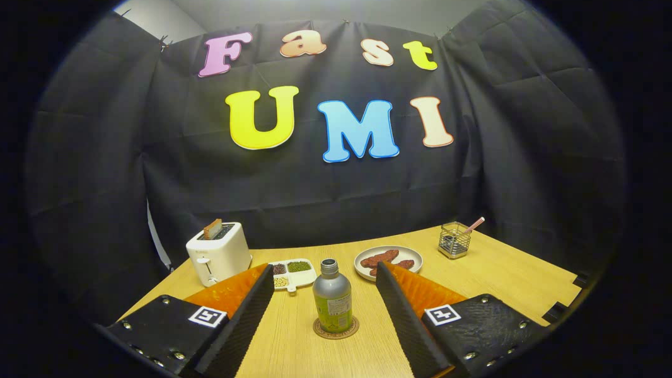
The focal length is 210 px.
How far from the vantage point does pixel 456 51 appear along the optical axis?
2.616 feet

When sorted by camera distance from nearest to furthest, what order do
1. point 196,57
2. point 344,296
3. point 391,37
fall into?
1. point 344,296
2. point 196,57
3. point 391,37

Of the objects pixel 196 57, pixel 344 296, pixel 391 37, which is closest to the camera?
pixel 344 296

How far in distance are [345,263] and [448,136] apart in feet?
2.767

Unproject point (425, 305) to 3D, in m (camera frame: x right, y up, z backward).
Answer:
(0.044, -0.065, -0.077)

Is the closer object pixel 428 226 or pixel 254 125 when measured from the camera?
pixel 254 125

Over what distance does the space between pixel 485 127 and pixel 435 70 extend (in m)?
0.456

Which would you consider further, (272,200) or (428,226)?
(428,226)

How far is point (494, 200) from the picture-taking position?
2.682 feet

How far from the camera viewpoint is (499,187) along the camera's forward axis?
786 mm

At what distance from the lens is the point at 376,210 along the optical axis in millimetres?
832

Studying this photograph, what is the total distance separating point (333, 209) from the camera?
2.595ft

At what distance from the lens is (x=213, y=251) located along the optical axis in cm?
36.7

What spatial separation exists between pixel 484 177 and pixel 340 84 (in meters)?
0.885

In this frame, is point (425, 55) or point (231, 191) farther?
point (425, 55)

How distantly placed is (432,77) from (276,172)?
97.9 centimetres

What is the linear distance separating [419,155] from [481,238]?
1.624ft

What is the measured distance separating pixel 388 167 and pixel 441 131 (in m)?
0.384

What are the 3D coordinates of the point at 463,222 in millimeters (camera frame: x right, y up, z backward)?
(680, -208, -942)

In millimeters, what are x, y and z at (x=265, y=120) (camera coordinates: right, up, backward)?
(-274, 308, -737)

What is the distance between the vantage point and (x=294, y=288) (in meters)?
0.418

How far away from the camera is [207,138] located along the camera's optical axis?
67.6 cm

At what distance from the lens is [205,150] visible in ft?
2.219
